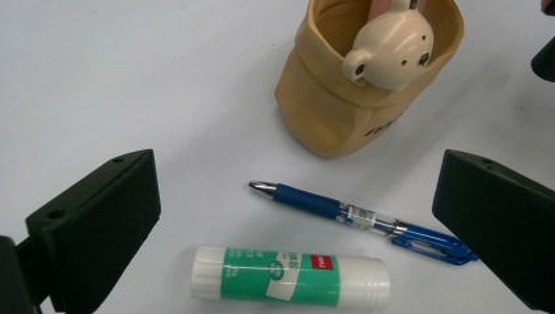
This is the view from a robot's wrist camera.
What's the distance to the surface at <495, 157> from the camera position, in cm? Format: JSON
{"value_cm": 20.0}

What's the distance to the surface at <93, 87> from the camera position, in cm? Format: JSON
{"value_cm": 18.8}

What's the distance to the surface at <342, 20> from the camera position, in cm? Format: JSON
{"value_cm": 16.2}

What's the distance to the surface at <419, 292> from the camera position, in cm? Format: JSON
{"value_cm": 16.1}

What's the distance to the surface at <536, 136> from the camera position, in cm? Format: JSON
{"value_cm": 21.0}

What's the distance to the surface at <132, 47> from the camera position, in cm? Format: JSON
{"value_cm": 20.2}

